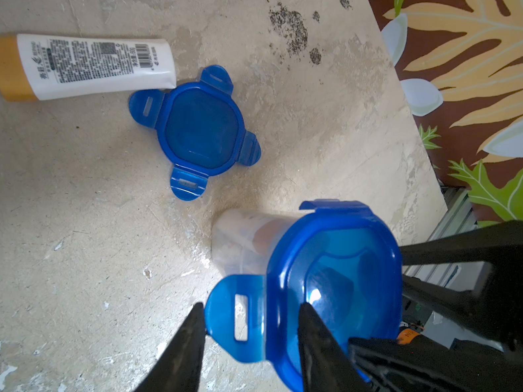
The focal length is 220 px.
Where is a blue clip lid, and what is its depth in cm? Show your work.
Location: (195, 117)
Edges: (161, 147), (237, 106)
Size in pixels = √((237 − 161)² + (147 − 106)²) = 86 px
Actual size ≈ 8.5 cm
Distance = focal length × actual size / size in pixels = 220 × 8.5 / 86 = 21.7 cm
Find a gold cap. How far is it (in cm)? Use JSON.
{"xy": [0, 51], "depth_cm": 14.9}
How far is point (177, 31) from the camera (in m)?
0.217
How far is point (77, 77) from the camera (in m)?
0.165
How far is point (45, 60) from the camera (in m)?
0.157
